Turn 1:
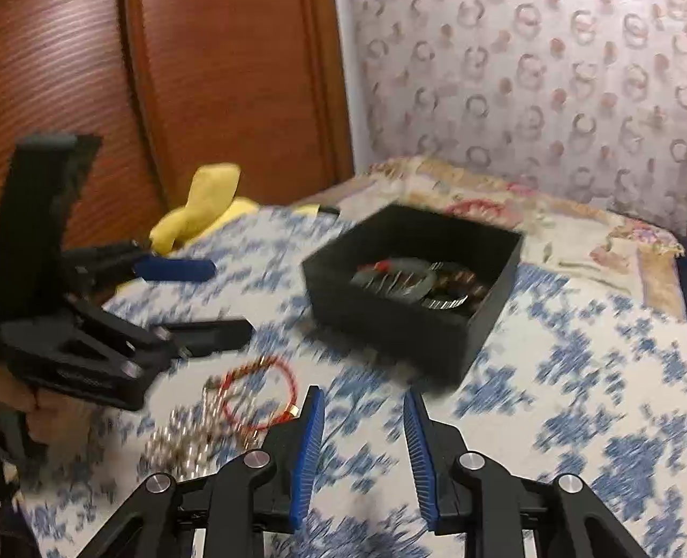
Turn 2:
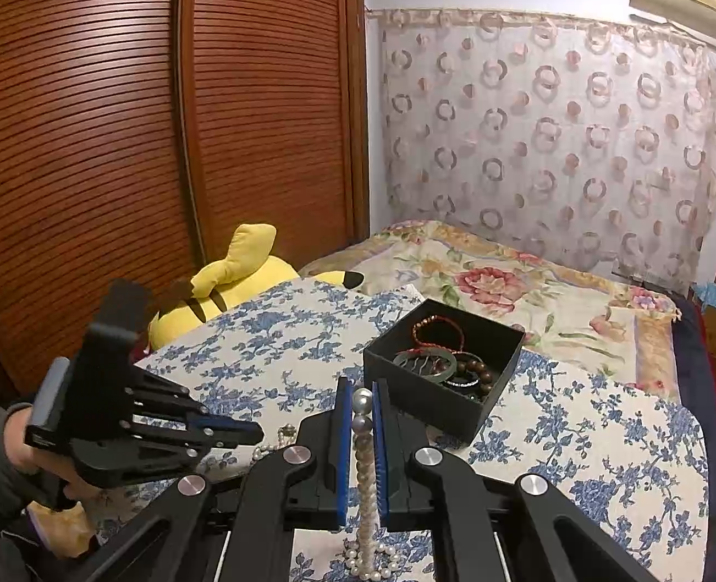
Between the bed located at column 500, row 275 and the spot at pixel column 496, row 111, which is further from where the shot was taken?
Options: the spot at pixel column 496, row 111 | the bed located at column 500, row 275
the spot at pixel column 496, row 111

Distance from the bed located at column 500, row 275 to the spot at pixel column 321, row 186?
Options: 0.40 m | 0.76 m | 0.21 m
0.76 m

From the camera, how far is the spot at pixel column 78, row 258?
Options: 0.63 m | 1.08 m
0.63 m

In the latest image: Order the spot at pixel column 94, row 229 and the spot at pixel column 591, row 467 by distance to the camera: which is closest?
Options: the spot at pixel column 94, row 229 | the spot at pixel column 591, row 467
the spot at pixel column 591, row 467

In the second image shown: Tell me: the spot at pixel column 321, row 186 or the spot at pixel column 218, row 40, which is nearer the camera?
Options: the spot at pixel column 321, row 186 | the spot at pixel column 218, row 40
the spot at pixel column 218, row 40

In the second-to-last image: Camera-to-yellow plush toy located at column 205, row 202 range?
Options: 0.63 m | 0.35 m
0.63 m

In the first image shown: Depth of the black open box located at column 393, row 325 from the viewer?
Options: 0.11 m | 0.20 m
0.20 m

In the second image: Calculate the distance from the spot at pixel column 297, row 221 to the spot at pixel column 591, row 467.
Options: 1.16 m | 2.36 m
1.16 m

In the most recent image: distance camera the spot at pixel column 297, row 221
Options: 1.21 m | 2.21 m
1.21 m

